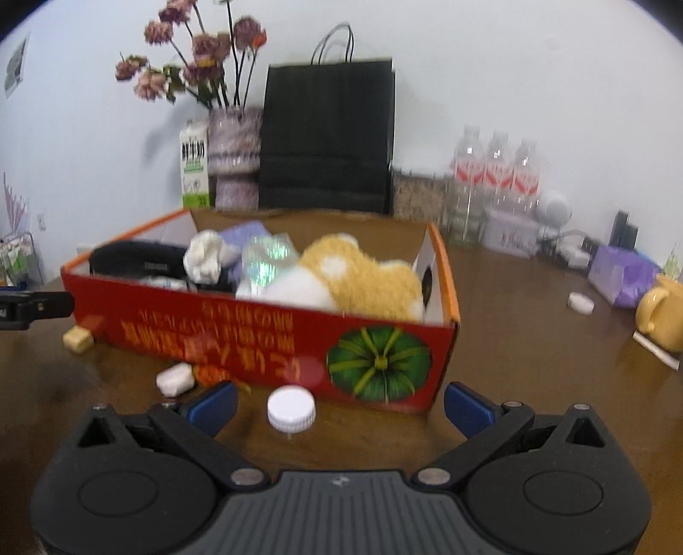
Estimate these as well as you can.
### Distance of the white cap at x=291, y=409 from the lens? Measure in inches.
7.3

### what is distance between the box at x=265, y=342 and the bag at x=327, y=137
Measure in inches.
19.2

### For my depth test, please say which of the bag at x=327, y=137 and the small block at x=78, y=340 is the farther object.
bag

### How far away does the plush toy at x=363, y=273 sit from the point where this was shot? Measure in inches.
8.9

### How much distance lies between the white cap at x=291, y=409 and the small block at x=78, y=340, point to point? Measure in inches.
8.6

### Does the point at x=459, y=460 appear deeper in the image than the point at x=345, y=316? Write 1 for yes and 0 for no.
0

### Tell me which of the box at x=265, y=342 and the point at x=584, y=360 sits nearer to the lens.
box at x=265, y=342

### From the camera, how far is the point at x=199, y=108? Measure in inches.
25.6

